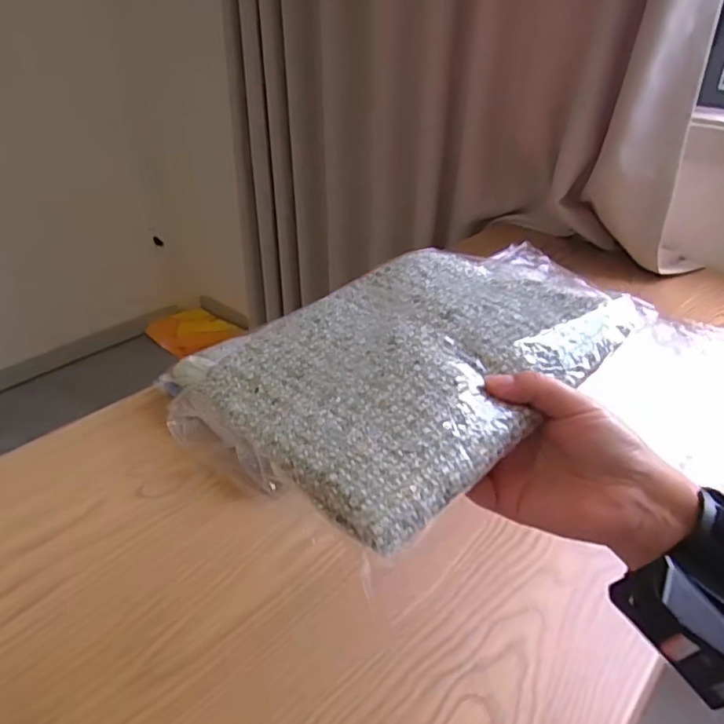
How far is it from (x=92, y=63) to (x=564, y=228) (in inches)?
68.59

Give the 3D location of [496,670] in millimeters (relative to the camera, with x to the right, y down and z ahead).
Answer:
(100, 228, 417)

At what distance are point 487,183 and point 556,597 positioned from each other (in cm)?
90.7

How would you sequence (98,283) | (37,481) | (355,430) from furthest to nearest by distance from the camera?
(98,283)
(37,481)
(355,430)

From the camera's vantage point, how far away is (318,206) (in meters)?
1.462

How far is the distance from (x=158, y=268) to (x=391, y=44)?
1476 mm

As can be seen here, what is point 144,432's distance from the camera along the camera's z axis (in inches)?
23.64

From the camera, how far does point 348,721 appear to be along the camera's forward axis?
38.7cm

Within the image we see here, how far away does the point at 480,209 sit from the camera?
1206mm

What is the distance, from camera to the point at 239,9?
4.351ft

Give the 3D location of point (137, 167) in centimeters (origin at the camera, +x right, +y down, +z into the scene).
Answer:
(-85.8, -74.4, 215.7)

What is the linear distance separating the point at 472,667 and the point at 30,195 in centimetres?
213.9

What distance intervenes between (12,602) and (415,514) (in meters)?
0.382

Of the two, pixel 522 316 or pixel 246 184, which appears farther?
pixel 246 184

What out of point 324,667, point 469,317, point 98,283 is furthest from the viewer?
point 98,283

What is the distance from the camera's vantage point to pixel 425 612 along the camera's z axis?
0.451 metres

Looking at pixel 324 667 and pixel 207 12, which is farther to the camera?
pixel 207 12

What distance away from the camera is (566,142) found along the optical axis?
99.5 cm

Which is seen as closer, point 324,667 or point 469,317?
point 469,317

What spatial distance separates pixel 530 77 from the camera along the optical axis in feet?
3.306

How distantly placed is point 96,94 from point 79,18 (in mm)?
229

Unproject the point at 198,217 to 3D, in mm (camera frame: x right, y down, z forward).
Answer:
(-671, -591, 2310)

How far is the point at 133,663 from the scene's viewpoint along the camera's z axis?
42.0 centimetres
